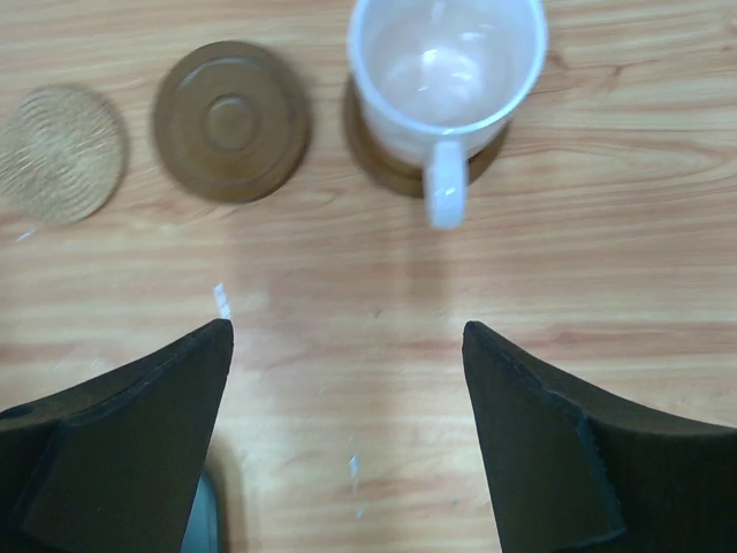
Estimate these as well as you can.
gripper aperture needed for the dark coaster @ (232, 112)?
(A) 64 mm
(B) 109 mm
B
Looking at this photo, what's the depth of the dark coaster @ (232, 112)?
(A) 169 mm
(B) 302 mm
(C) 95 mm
B
